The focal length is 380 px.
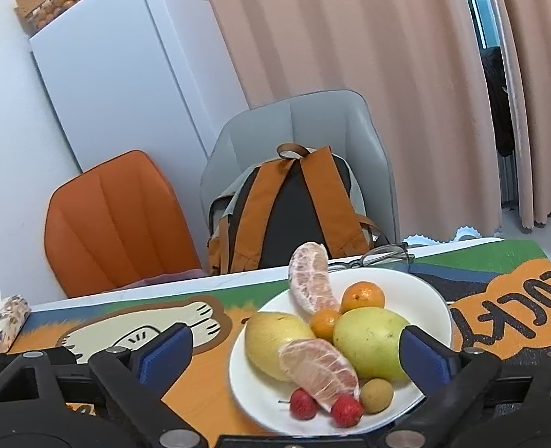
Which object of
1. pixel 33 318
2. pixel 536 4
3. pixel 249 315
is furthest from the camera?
pixel 536 4

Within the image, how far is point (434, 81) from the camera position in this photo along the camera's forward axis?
131.2cm

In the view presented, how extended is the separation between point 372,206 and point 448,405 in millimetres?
700

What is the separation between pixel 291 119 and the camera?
0.895 meters

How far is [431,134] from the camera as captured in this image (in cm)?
139.3

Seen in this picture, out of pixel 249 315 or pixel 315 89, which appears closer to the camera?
pixel 249 315

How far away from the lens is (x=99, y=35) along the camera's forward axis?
3.310ft

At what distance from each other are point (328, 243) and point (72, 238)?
0.854m

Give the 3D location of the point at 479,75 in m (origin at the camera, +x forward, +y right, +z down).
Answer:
(1.262, 0.787, -0.586)

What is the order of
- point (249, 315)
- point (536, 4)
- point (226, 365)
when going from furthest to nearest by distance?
point (536, 4) > point (249, 315) > point (226, 365)

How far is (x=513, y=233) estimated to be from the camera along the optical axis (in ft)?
4.973

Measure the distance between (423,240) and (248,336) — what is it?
145.5cm

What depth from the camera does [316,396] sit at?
0.947 ft

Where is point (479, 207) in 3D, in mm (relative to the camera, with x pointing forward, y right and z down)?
(1512, 890, -80)

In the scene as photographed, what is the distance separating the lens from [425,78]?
1311 millimetres

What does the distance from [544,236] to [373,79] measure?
103.0 cm

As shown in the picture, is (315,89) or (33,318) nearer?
(33,318)

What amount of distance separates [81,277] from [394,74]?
4.350 feet

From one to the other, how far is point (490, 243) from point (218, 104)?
3.239 feet

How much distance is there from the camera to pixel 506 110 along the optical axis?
4.504 feet

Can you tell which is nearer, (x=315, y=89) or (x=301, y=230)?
(x=301, y=230)

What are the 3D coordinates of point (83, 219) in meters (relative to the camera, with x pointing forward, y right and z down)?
(1.127, -0.621, -0.017)

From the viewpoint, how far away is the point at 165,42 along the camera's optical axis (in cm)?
100.5
